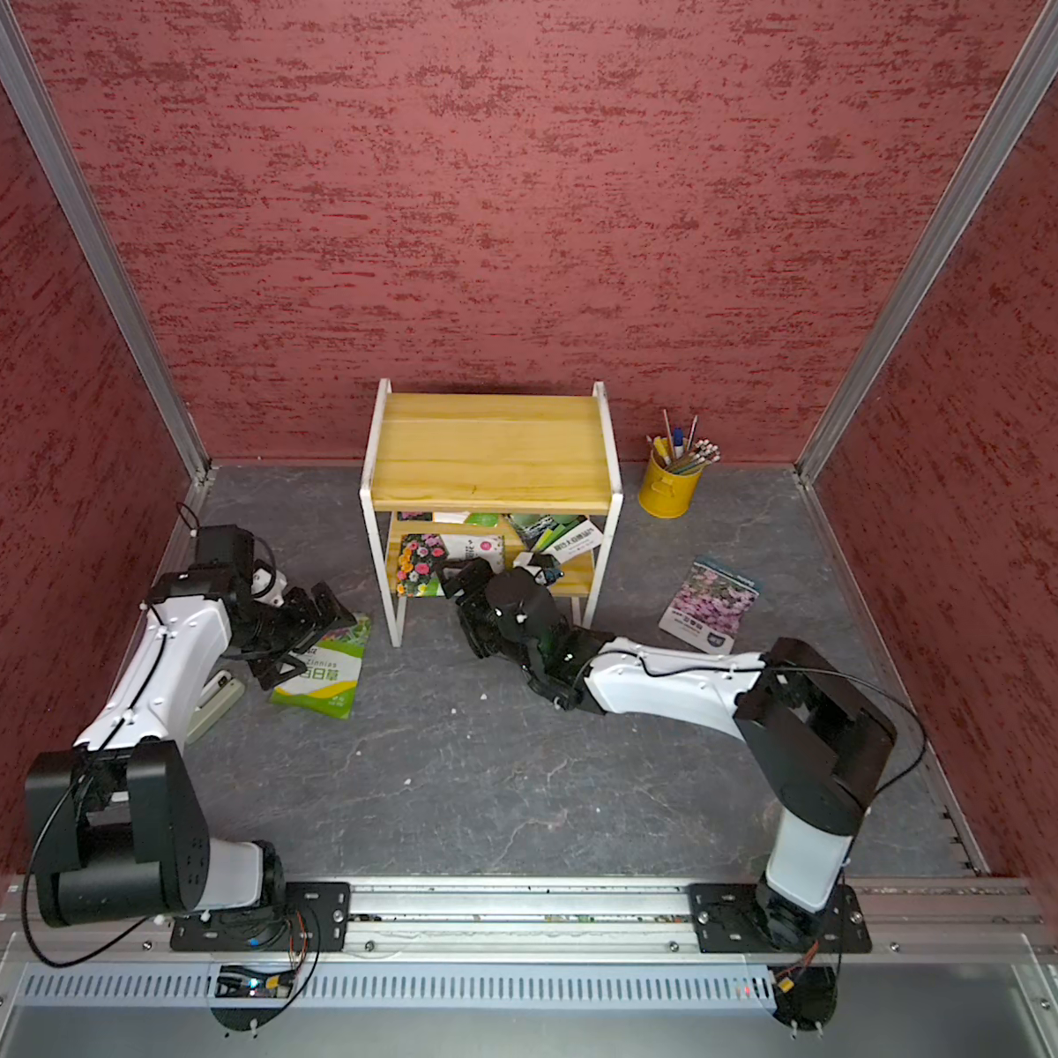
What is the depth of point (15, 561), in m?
0.778
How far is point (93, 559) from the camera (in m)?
0.941
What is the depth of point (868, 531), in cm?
110.3
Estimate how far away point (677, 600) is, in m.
1.039
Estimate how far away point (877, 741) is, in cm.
49.9
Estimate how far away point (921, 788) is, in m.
0.870
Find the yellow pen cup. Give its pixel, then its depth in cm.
(670, 486), 108.8 cm
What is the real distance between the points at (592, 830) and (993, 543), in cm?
64.1
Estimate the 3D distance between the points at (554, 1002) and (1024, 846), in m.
0.611
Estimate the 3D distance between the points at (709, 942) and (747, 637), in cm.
43.4
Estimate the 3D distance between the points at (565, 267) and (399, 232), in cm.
24.8
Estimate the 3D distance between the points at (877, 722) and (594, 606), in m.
0.405
